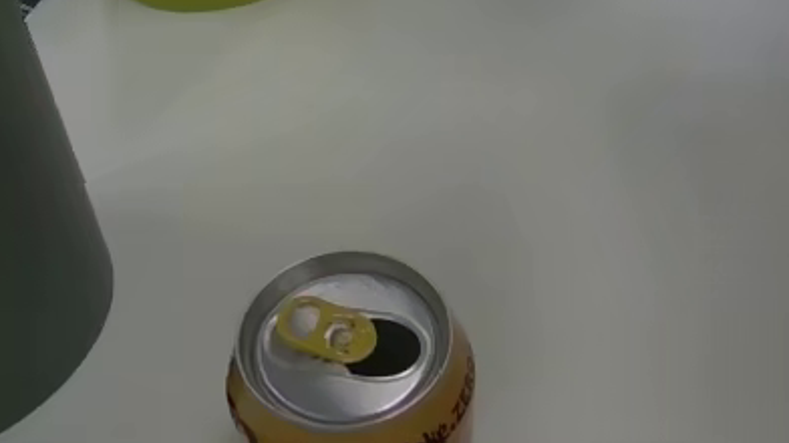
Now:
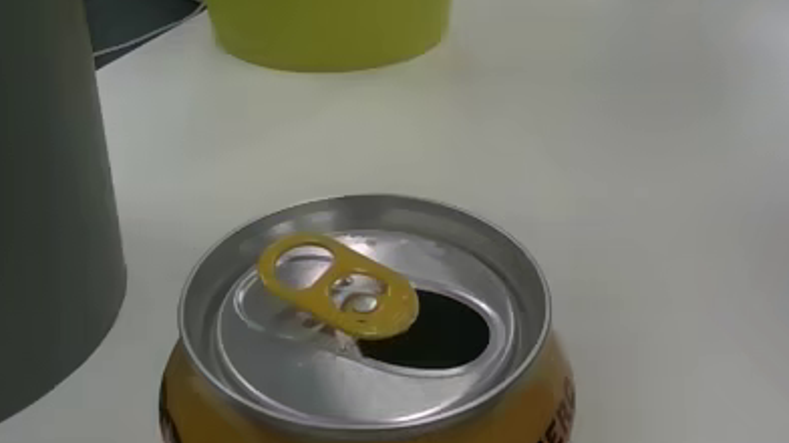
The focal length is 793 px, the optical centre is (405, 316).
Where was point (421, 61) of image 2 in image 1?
out of view
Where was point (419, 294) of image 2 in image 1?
[374, 324]
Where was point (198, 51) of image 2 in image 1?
[100, 2]
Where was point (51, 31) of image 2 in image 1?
[25, 93]
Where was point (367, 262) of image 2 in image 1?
[339, 310]
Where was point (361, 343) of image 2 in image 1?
[348, 366]
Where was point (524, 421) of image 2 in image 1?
[448, 394]
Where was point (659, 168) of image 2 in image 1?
[534, 71]
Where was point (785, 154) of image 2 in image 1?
[639, 39]
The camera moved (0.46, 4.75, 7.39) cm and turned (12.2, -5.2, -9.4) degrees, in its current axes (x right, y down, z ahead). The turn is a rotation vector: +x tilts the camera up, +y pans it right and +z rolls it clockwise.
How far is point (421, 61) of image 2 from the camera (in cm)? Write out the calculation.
Match in image 1: out of view, so can't triangulate
Estimated depth ≈ 49.2 cm
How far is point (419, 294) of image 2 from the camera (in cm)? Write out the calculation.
Match in image 1: (374, 324)
Lens distortion: small
Without the rotation = (374, 324) rotated by (-12.2, 5.2, 9.4) degrees = (431, 496)
Shift in y = 496 - 294 = 202 px
Pixels from centre = 496 - 316 = 180 px
Depth = (focal length × move down - pixels from centre × move ahead) / shift = (793 × 4.75 - 180 × 7.39) / 202 = (3766.75 - 1330.2) / 202 = 2436.55 / 202 = 12.1 cm
